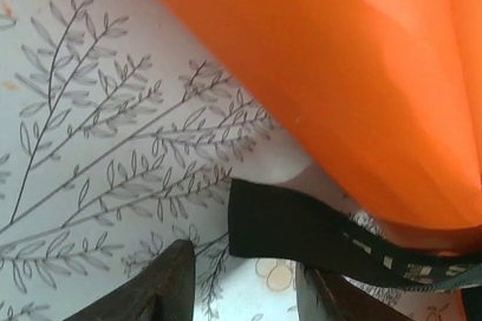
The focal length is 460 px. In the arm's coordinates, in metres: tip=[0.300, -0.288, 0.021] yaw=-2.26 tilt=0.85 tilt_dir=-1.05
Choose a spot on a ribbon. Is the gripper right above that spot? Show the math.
Ribbon: pixel (339, 241)
Spot straight below the gripper: (244, 252)
Gap right in the picture ≈ 0.029 m
Gap up in the picture ≈ 0.004 m
Picture right, in the arm's axes = (cos(yaw), sin(yaw)) = (cos(-2.26), sin(-2.26)) = (-0.636, -0.772)
Picture up, in the arm's axes = (-sin(yaw), cos(yaw)) = (0.772, -0.636)
Move = gap right × picture right + gap up × picture up = 0.029 × (-0.636, -0.772) + 0.004 × (0.772, -0.636) = (-0.015, -0.025) m
Target = tip + move = (0.300, -0.288) + (-0.015, -0.025) = (0.285, -0.313) m
Length of the move = √((-0.015)² + (-0.025)²) = 0.029 m
Lined up (within 0.02 m)? 0.029 ≥ 0.02, so no
